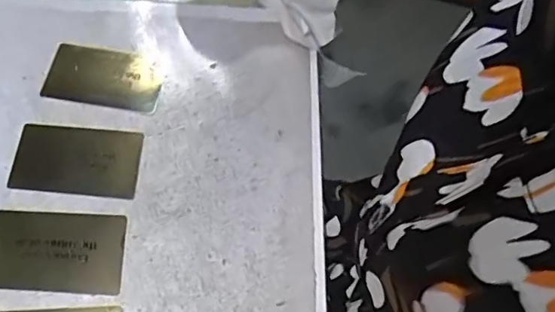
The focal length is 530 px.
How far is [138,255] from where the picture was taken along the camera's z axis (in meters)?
0.309

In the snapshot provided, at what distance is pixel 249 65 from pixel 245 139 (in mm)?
68

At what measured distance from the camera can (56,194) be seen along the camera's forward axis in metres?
0.321

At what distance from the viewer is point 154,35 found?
408 mm

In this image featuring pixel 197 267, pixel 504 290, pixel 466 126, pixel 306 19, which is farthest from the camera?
pixel 306 19

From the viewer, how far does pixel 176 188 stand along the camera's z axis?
34.0 cm

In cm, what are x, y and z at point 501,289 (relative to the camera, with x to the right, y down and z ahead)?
(6.5, 4.2, 18.1)

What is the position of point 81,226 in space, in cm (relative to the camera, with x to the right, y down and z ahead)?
(-12.1, 4.3, 31.2)

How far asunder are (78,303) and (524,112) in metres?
0.230

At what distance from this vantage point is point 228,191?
34.4cm

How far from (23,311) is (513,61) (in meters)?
0.264

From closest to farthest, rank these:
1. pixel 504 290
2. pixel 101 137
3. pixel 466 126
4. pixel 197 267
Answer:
pixel 504 290 → pixel 466 126 → pixel 197 267 → pixel 101 137

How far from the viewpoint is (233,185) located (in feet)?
1.141

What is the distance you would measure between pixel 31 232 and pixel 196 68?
171mm

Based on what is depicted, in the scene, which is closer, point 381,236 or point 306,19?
point 381,236

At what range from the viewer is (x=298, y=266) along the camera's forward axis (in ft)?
1.058

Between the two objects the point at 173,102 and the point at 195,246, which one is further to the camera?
the point at 173,102

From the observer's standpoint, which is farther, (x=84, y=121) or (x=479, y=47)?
(x=84, y=121)

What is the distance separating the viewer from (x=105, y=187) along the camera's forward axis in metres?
0.331

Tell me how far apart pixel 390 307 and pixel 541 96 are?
9.7cm

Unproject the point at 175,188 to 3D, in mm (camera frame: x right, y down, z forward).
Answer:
(-66, 21, 340)

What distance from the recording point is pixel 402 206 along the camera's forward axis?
9.13 inches

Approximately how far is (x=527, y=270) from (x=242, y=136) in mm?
222
